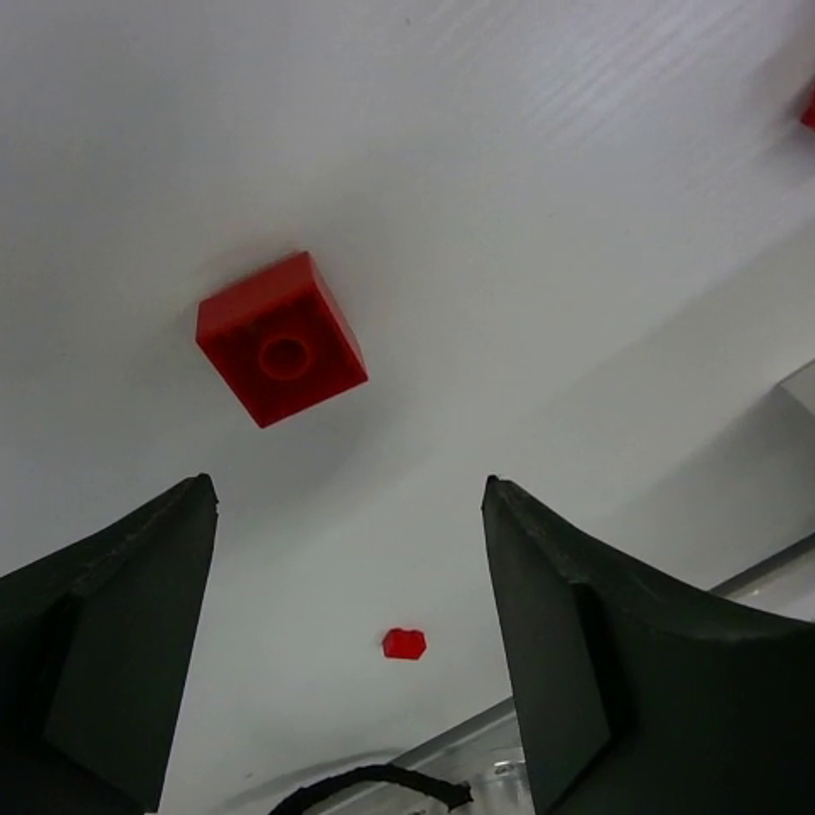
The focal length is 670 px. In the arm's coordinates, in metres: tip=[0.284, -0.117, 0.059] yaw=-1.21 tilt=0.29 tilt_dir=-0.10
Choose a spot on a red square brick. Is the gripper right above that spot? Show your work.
Red square brick: pixel (274, 331)
Spot straight below the gripper: (333, 409)
Offset right in the image ≈ -0.013 m
Offset up in the image ≈ 0.024 m
Image right, in the arm's axes = (cos(yaw), sin(yaw)) = (cos(-1.21), sin(-1.21)) = (0.353, -0.936)
Image up, in the arm's axes = (-sin(yaw), cos(yaw)) = (0.936, 0.353)
Move = offset right × image right + offset up × image up = -0.013 × (0.353, -0.936) + 0.024 × (0.936, 0.353) = (0.018, 0.021) m
Target = tip + move = (0.284, -0.117) + (0.018, 0.021) = (0.302, -0.096) m
Length of the move = √(0.018² + 0.021²) = 0.028 m
Lined up (within 0.02 m)? 0.028 ≥ 0.02, so no
